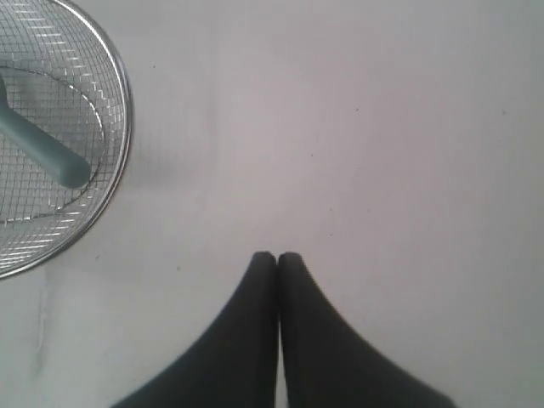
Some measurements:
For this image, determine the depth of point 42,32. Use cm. The range from the camera to point 42,32 is 31.9 cm.
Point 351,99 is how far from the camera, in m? The camera sees point 351,99 at a depth of 0.315 m.
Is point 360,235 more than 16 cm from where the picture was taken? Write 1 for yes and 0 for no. 1
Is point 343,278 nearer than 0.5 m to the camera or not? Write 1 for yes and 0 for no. 1
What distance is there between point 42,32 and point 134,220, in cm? The actual distance between point 42,32 and point 134,220 is close to 15.7 cm.
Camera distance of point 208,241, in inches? Looking through the camera, point 208,241 is about 12.3 in away.
